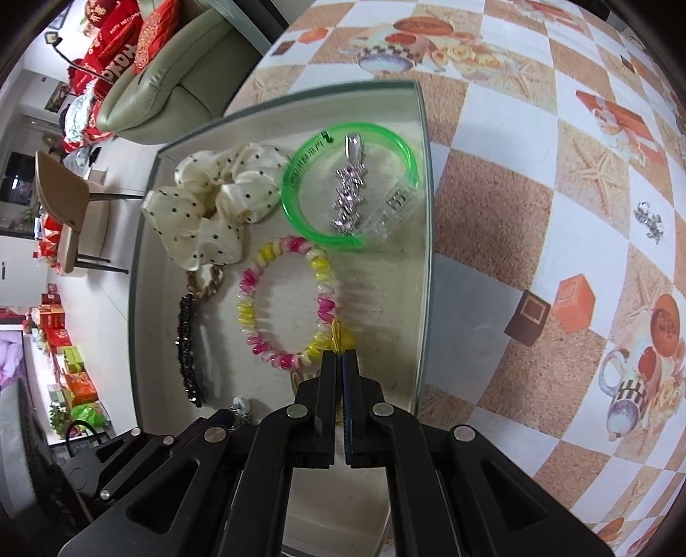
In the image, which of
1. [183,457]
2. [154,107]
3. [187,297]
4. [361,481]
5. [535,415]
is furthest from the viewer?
[154,107]

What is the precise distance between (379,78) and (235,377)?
232 millimetres

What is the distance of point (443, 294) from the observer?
126mm

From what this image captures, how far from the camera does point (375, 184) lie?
135 millimetres

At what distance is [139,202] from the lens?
3.916 feet

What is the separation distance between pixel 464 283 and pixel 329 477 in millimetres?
141

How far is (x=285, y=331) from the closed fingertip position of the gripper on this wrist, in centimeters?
3.8

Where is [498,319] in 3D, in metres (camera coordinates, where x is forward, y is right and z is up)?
(0.116, 0.082, -0.014)

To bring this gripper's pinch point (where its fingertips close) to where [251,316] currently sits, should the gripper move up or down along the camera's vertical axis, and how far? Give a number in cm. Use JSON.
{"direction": "up", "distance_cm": 2.2}

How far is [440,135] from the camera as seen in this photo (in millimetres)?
128

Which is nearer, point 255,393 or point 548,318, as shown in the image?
point 548,318

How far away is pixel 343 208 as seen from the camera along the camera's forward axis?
0.446 ft

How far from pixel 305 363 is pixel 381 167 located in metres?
0.117

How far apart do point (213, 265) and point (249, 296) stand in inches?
1.50

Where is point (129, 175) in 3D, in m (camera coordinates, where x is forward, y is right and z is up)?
(1.312, -1.482, 0.841)

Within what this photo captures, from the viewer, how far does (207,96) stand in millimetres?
633

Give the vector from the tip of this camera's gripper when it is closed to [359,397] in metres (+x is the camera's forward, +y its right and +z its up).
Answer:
(-0.043, 0.007, 0.000)

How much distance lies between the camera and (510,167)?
4.46 inches

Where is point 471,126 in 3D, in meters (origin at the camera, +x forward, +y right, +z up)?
(0.121, 0.082, 0.101)

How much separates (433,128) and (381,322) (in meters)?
0.120

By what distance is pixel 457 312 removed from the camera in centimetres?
12.4

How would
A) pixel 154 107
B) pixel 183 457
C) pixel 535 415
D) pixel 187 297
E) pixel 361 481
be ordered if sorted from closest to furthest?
pixel 183 457 → pixel 535 415 → pixel 361 481 → pixel 187 297 → pixel 154 107

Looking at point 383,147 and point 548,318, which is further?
point 383,147

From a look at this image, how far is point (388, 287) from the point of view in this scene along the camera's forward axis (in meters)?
0.133

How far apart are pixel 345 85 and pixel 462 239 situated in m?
0.106

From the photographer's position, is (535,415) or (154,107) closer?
(535,415)

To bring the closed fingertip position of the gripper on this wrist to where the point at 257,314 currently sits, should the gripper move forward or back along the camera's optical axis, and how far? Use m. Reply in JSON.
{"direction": "forward", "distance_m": 0.025}
